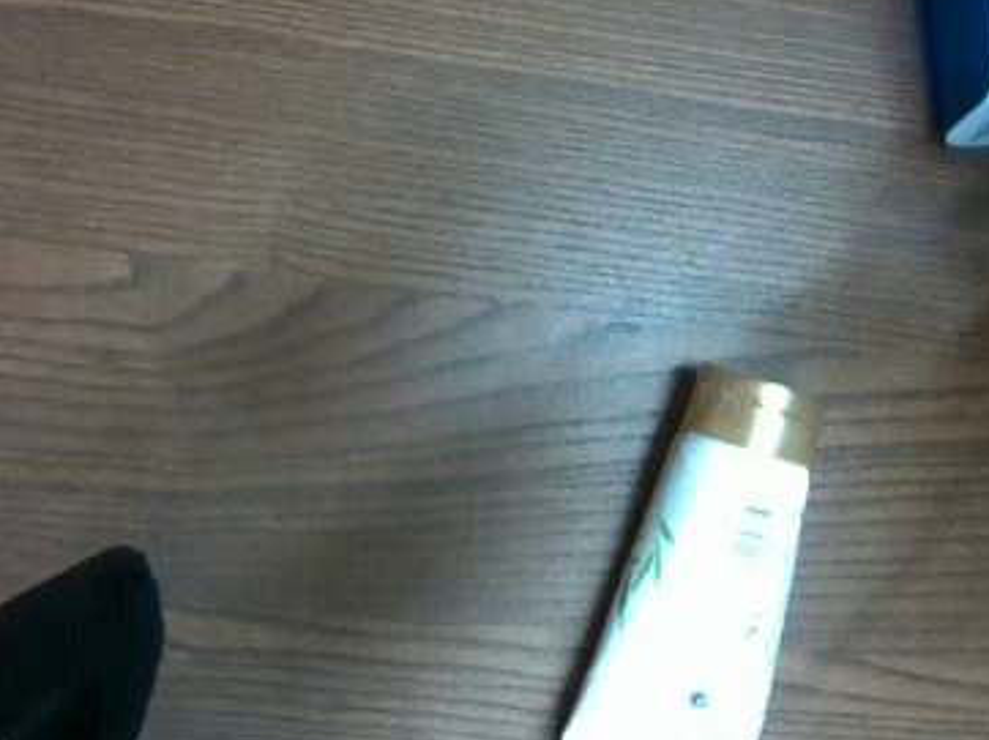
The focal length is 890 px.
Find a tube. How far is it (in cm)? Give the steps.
Location: (667, 719)
Edges: (626, 567), (786, 605)
Size in pixels = √((786 − 626)² + (605 − 567)²) = 164 px
Physical size ≈ 5.8 cm
Distance = focal length × physical size / size in pixels = 890 × 5.8 / 164 = 31.5 cm
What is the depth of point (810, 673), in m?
0.347
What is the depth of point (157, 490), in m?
0.316
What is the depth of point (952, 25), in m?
0.352
